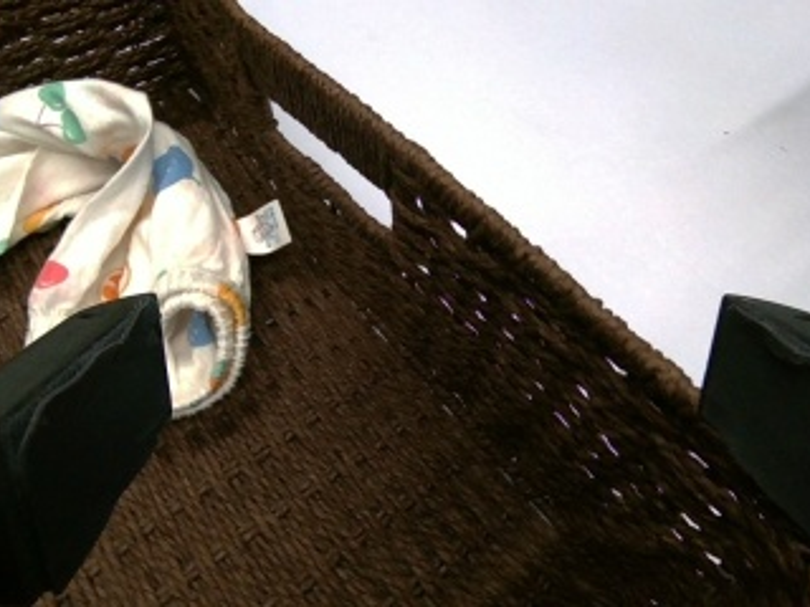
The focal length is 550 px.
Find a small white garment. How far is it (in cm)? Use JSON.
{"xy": [69, 155], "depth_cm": 27.4}
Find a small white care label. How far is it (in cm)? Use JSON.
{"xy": [264, 226], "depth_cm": 25.6}
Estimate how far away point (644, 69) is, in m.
0.372
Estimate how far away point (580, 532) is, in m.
0.202
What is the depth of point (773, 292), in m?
0.279
